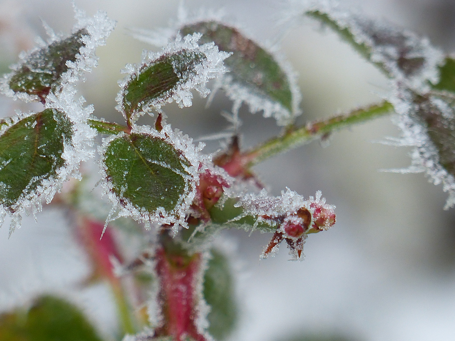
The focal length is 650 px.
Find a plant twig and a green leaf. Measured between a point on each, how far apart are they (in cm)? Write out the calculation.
Plant twig: at (314, 132), depth ≈ 8.5 cm
Green leaf: at (384, 46), depth ≈ 8.8 cm
Difference across the image ≈ 1.5 cm
Depth difference = 8.8 - 8.5 = 0.3 cm
Total distance = sqrt(difference across the image^2 + depth difference^2) = sqrt(1.5^2 + 0.3^2) = 1.5 cm
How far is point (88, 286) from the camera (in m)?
0.106
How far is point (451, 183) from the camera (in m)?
0.073
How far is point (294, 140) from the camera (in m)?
0.085
